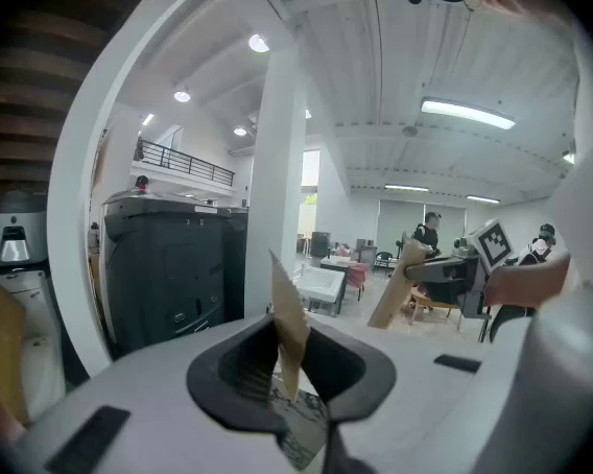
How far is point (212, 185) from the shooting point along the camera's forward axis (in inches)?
247.66

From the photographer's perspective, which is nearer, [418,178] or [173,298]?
[173,298]

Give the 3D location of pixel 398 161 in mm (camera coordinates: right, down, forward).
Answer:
(2538, -1876, 3355)

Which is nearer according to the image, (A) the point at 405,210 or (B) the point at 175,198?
(B) the point at 175,198

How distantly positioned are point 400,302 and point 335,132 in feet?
9.657

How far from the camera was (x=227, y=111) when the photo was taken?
415.9 cm

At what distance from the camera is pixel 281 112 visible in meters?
0.805

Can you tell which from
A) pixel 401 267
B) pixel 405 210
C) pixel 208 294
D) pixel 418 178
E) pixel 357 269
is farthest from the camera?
pixel 405 210

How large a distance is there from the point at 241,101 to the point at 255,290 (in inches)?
211.81

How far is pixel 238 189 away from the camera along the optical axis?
679.2cm

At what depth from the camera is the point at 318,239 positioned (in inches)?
220.09

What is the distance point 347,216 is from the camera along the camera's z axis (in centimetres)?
596.3

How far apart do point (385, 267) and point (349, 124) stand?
4875mm

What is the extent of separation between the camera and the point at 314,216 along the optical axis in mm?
5915

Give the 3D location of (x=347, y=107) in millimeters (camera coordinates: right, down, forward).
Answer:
(753, -1879, 1865)

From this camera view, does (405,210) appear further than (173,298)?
Yes

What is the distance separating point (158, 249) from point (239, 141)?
744.6 cm

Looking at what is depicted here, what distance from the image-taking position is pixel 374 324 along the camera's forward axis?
11.10 inches

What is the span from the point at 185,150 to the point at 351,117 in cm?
576.0

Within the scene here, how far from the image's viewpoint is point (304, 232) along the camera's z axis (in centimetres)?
594.9

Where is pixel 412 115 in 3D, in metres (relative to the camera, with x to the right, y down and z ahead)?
(1.711, -1.764, 1.673)

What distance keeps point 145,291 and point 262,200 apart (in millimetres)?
707

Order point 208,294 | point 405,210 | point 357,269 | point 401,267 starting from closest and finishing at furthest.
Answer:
point 401,267 < point 208,294 < point 357,269 < point 405,210
